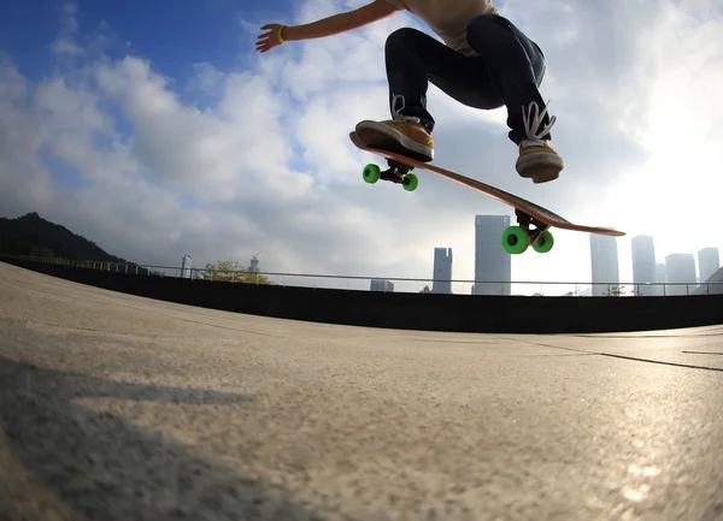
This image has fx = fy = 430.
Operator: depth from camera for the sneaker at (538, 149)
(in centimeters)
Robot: 99.5 cm
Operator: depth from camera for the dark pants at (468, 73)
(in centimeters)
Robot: 118.0 cm
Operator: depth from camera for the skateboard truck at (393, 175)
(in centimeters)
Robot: 131.5 cm
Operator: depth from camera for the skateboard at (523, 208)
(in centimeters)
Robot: 116.1 cm
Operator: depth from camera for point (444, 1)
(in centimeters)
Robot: 105.7 cm
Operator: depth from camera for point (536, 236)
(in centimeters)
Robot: 118.9 cm
